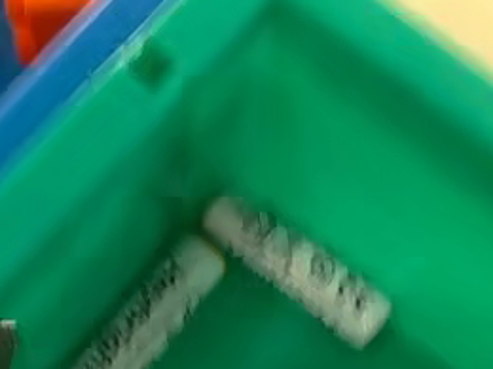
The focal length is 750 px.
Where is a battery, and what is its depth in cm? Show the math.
Pixel: (285, 258)
Opposite edges: (215, 203), (379, 328)
Span in the image = sqrt((379 - 215)^2 + (328 - 203)^2) = 206 px
Real span: about 5.0 cm
Distance from the camera = focal length * real span / span in the image = 750 * 5.0 / 206 = 18.2 cm
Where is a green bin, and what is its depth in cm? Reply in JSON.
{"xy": [277, 89], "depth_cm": 14.0}
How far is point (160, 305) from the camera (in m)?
0.176
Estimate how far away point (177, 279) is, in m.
0.178
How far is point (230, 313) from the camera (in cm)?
18.5
